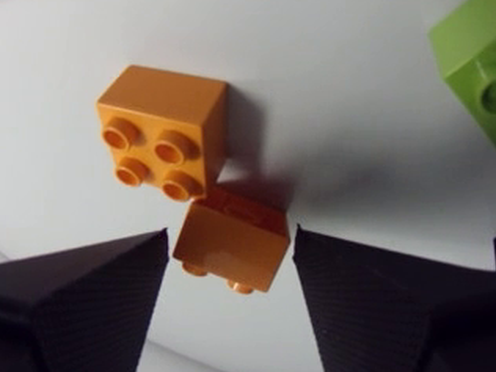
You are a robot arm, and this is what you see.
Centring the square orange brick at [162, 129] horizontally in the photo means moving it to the right.
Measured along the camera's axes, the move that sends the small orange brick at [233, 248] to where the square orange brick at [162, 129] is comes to 1.8 cm to the left, 4.1 cm up and 3.4 cm back.
